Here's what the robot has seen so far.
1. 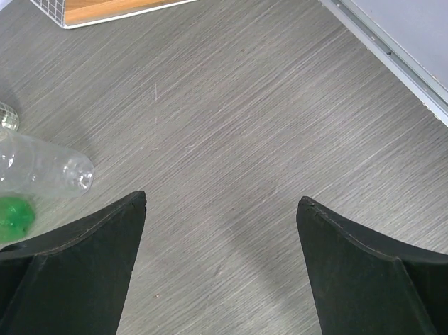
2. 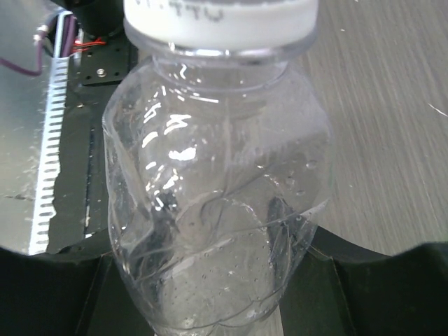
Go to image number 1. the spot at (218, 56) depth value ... 366 millimetres
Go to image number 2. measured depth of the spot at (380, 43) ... 359 millimetres
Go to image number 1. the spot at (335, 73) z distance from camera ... 330 millimetres
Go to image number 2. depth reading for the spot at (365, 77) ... 347 millimetres
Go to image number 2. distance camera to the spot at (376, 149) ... 320 millimetres
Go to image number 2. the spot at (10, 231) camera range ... 325 millimetres
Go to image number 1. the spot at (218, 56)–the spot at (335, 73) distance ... 149 millimetres
